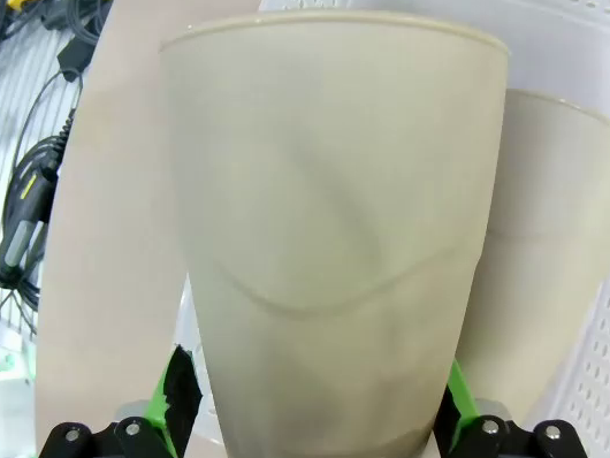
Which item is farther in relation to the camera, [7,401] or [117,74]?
[7,401]

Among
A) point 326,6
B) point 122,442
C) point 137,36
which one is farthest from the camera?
point 137,36

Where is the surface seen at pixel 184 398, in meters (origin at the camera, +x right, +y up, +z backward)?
(-0.035, -0.050, -0.112)

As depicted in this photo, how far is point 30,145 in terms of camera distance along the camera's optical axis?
52.2cm

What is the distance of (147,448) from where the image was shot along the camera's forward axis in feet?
0.26

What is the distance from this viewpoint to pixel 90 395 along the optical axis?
28.0 centimetres

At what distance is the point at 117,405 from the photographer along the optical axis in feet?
0.89

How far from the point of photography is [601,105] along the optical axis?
0.20 m

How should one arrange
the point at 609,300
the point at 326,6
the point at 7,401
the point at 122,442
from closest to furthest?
the point at 122,442, the point at 609,300, the point at 326,6, the point at 7,401

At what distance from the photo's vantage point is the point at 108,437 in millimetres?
86

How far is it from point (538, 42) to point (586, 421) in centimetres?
22.2

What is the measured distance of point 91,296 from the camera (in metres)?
0.29

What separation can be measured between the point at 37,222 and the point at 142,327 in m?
0.31

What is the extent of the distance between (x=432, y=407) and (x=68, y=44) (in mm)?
631

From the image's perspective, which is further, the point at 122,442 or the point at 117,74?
the point at 117,74

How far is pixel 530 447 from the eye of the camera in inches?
3.20

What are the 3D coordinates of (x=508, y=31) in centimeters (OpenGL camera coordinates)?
(12.6, 12.3, -21.8)

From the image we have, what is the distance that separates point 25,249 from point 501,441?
1.877ft

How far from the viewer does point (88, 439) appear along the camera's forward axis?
8.1 cm

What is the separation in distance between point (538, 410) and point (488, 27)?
23.0cm

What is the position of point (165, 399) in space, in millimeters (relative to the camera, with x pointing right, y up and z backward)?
(-38, -46, -102)

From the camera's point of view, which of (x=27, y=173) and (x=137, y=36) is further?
(x=27, y=173)

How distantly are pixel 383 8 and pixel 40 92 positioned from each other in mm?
534
